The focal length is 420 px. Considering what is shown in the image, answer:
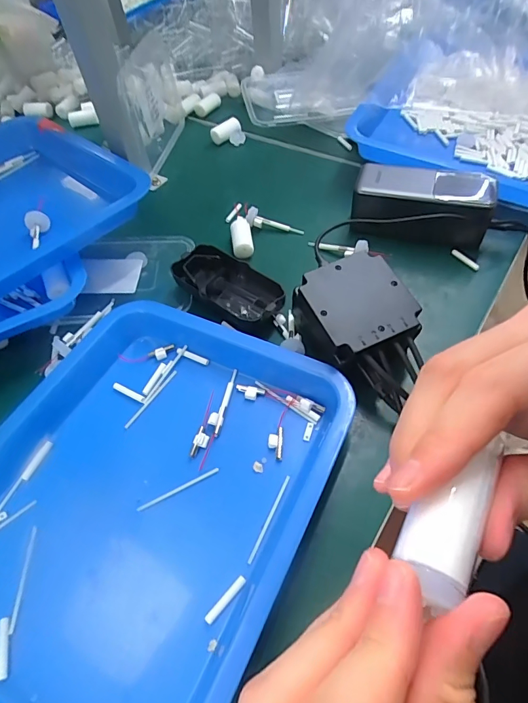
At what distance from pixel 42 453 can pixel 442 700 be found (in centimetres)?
30.0

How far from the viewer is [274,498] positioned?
0.936 feet

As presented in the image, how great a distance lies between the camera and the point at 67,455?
1.041 ft

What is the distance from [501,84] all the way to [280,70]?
0.30 m

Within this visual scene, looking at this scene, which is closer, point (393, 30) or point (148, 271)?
point (148, 271)

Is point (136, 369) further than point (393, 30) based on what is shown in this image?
No

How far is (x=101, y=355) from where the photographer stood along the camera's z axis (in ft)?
1.15

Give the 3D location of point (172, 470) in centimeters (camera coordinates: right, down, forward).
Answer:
(-6.7, 8.7, 30.7)

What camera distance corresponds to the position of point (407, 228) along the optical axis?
1.387ft

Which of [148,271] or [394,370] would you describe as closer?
[394,370]

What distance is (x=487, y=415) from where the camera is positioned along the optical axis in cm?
11.8

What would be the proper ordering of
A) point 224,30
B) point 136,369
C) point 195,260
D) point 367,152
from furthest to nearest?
point 224,30 → point 367,152 → point 195,260 → point 136,369

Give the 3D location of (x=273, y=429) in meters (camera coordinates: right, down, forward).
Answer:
(0.007, 0.058, 0.312)

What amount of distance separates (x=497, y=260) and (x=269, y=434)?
0.934ft

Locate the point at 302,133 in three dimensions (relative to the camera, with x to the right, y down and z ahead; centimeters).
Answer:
(5.2, -29.1, 55.9)

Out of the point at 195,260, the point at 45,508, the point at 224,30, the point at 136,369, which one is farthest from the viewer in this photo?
the point at 224,30

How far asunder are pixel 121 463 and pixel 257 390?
4.64 inches

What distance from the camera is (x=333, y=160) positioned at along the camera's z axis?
0.53 metres

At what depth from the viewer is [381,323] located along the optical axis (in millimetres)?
307

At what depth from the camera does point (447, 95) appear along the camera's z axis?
478mm

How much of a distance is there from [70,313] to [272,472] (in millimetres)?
236

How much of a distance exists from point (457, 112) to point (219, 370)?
427 mm

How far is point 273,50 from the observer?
0.65 metres
